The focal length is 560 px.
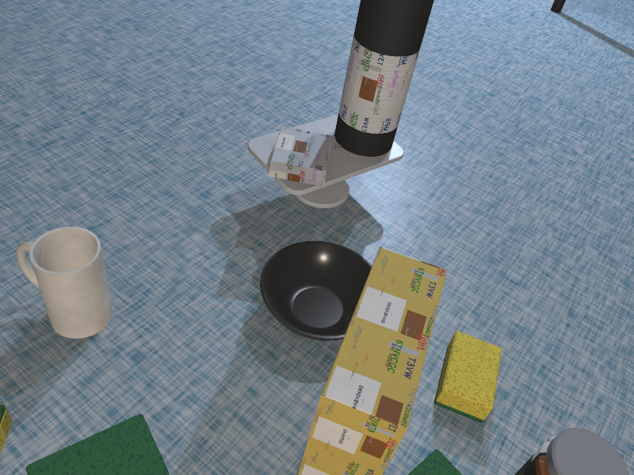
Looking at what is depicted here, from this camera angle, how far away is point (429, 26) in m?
1.357

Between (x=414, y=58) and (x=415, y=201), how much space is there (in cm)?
23.8

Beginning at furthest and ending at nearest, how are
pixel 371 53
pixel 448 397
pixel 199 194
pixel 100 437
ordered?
pixel 199 194 → pixel 371 53 → pixel 448 397 → pixel 100 437

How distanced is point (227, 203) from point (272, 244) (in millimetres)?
102

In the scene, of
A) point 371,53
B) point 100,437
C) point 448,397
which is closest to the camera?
point 100,437

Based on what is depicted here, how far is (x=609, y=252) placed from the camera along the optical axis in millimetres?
851

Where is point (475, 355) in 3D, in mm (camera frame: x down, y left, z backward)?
(135, -181, -637)

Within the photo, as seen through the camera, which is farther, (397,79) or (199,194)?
(199,194)

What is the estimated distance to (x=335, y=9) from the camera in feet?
4.435

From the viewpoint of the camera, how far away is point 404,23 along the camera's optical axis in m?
0.664

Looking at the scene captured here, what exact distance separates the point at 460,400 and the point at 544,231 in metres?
0.378

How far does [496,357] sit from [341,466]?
272 mm

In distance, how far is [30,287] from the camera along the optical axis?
25.86 inches

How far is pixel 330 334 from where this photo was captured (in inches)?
25.98

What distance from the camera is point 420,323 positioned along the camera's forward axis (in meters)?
0.444

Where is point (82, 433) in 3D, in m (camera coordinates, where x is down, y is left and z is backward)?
(0.192, 0.229, -0.545)

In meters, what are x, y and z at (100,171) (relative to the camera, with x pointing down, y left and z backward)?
(-0.097, 0.318, -0.818)

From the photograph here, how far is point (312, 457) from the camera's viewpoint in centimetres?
45.3

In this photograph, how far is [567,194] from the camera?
944mm

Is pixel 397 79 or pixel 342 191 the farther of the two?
pixel 342 191

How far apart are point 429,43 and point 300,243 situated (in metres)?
0.787

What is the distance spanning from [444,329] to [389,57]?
347mm
